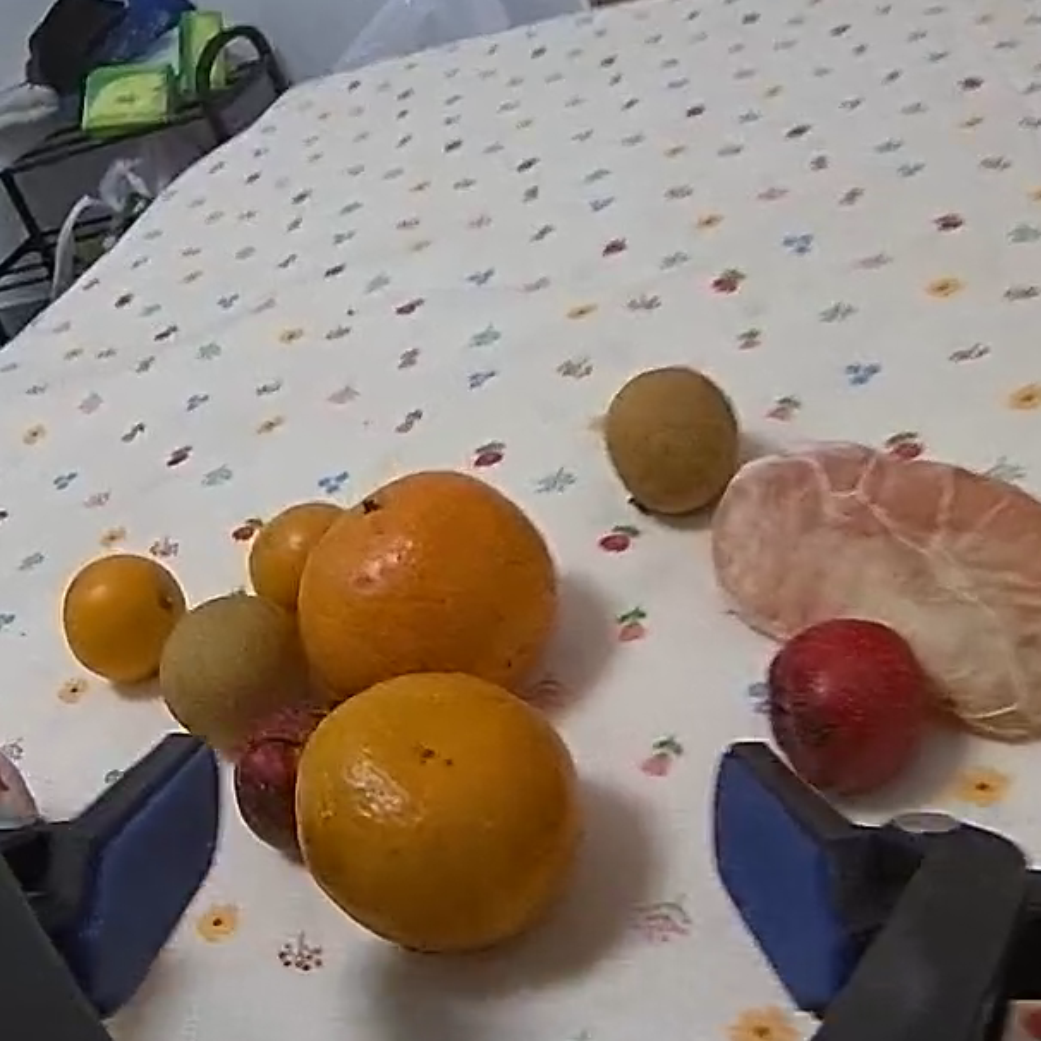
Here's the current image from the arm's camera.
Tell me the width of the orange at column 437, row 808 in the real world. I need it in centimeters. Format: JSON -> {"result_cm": 3.8}
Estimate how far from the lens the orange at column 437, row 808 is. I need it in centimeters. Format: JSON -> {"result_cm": 16.1}
